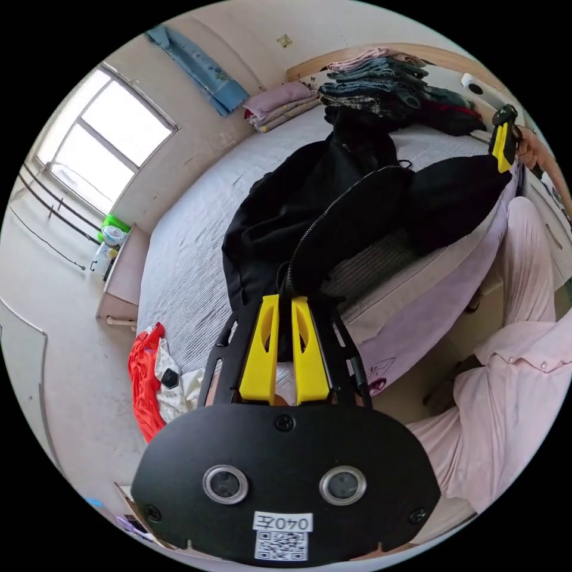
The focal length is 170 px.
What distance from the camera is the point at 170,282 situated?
0.711 meters

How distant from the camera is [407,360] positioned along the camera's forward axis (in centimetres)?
22.7

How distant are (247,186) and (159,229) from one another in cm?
130.6

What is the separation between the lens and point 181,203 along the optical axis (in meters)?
1.319

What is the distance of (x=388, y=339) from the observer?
0.242 m

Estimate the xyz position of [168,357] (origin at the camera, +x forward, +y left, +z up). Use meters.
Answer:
(0.455, 0.411, -0.225)

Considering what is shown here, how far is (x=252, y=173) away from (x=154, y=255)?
1007 millimetres

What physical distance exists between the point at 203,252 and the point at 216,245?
8.5 cm

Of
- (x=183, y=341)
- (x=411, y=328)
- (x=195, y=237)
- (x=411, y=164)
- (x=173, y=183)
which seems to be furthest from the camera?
(x=173, y=183)

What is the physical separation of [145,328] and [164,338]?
0.961 ft

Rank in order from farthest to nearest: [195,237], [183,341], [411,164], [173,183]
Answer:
[173,183] → [195,237] → [183,341] → [411,164]

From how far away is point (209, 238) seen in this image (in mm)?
670

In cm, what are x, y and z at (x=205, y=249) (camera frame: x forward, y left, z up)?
(64.4, 35.5, 17.5)

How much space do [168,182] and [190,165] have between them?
31.3 cm

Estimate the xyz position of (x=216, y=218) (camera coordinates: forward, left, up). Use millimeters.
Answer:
(721, 351, 349)

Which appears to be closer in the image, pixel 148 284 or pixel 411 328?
pixel 411 328

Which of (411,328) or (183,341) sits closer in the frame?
(411,328)

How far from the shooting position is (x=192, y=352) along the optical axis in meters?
0.445

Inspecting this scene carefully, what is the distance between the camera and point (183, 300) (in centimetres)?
58.4

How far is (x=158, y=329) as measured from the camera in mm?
562

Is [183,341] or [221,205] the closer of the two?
[183,341]

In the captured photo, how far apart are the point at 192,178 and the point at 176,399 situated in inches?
82.56

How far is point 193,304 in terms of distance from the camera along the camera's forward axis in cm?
53.2
